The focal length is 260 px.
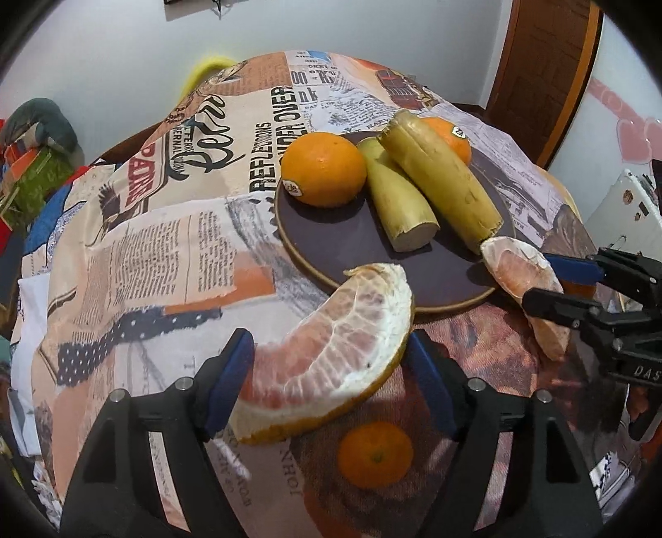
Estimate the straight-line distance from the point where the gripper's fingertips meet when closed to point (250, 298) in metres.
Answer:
0.054

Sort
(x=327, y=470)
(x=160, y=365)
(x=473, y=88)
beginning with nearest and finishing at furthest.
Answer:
(x=327, y=470)
(x=160, y=365)
(x=473, y=88)

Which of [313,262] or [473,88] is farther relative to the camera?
[473,88]

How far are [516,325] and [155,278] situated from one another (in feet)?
0.824

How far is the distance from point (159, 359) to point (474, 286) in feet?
0.653

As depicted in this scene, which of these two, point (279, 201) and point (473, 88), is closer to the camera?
point (279, 201)

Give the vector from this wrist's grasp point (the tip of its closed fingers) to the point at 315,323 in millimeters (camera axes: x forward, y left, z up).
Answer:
(-9, 8, 8)

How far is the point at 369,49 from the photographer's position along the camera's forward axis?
43.44 inches

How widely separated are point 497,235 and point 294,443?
19.7 centimetres

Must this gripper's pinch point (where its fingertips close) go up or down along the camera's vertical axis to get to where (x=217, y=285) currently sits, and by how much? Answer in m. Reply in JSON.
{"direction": "up", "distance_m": 0.023}

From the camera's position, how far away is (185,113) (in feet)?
1.292

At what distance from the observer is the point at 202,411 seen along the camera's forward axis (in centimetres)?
6.3

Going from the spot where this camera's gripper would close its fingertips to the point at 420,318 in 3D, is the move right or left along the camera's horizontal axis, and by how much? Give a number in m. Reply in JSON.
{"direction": "right", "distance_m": 0.052}

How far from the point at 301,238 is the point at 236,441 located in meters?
0.129

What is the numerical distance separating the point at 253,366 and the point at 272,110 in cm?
38.9

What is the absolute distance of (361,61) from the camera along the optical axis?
18.92 inches

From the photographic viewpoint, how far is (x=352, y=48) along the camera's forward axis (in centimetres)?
107.4

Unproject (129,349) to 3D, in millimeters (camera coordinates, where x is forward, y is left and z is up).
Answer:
(114, 125, -51)

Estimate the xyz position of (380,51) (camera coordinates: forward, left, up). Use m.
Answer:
(1.133, -0.298, 1.331)

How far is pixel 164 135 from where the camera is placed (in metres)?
0.266

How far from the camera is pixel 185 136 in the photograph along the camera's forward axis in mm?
286

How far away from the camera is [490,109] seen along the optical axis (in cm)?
160.3

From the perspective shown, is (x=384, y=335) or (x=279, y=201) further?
(x=279, y=201)

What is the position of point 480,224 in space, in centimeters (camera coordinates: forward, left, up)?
(14.1, -9.5, 2.7)

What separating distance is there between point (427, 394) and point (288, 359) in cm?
6.4

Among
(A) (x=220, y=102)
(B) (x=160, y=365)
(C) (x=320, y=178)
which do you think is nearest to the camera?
(B) (x=160, y=365)

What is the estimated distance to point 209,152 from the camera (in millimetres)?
272
